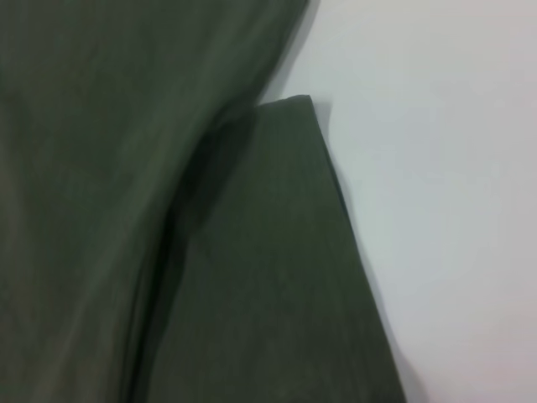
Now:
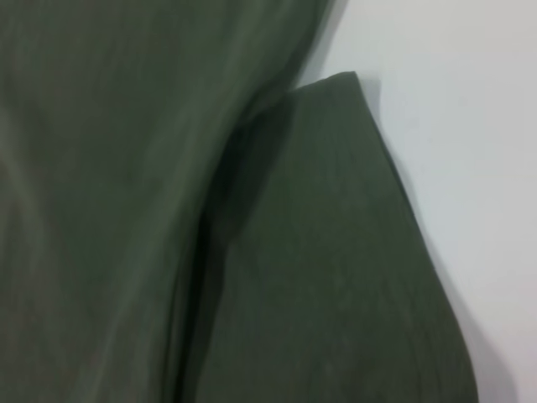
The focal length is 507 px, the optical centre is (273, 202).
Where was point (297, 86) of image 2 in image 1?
[260, 102]
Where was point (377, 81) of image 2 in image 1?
[329, 104]
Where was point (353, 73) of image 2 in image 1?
[308, 97]
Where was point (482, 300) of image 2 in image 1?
[399, 296]
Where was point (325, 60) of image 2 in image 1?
[286, 82]
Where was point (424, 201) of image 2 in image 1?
[359, 211]
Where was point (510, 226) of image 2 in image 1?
[426, 236]
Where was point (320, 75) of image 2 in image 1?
[280, 96]
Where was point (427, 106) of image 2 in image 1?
[368, 130]
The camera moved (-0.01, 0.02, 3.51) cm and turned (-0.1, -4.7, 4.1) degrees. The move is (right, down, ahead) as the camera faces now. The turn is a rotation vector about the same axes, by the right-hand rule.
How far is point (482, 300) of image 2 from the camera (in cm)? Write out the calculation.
Match in image 1: (399, 296)
Lens distortion: small
Corrected for the turn = (399, 296) rotated by (0.1, 4.7, -4.1) degrees = (451, 286)
Parallax in x = 451 - 482 = -31 px
Pixels from centre = 451 - 273 = 178 px
Depth = (focal length * move right - pixels from centre * move ahead) / parallax = (507 * (-0.01) - 178 * 3.51) / (-31) = (-5.07 - 624.78) / (-31) = -629.85 / (-31) = 20.3 cm
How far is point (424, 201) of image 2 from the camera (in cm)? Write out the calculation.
Match in image 1: (359, 211)
Lens distortion: small
Corrected for the turn = (359, 211) rotated by (0.1, 4.7, -4.1) degrees = (403, 202)
Parallax in x = 403 - 424 = -21 px
Pixels from centre = 403 - 273 = 130 px
Depth = (focal length * move right - pixels from centre * move ahead) / parallax = (507 * (-0.01) - 130 * 3.51) / (-21) = (-5.07 - 456.3) / (-21) = -461.37 / (-21) = 22.0 cm
